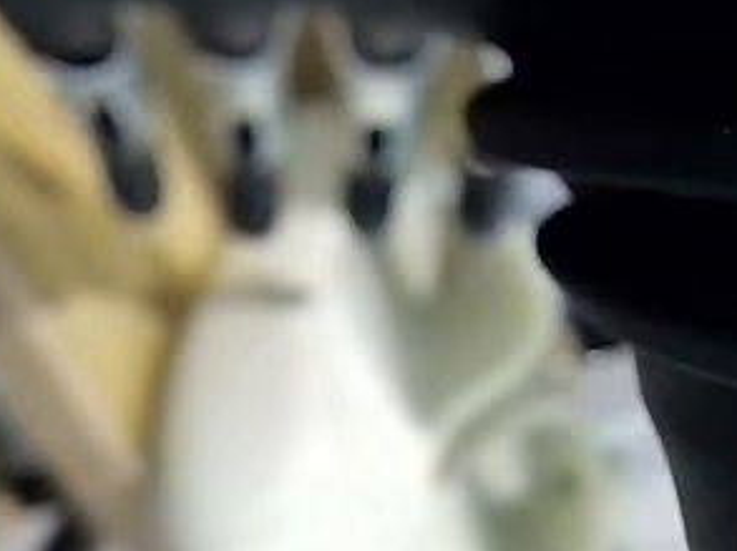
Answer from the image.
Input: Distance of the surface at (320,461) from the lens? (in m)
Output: 0.200 metres
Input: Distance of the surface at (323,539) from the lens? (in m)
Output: 0.200 metres
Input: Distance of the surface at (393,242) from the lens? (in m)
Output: 0.226 metres
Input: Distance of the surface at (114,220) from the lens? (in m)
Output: 0.210 metres
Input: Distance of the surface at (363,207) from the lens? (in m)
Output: 0.174 metres
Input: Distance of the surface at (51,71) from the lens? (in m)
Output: 0.116 metres
